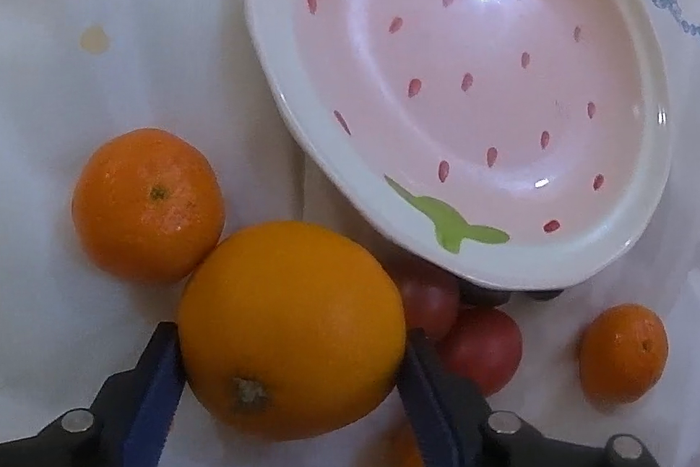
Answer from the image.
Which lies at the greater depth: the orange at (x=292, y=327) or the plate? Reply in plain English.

The plate is further away.

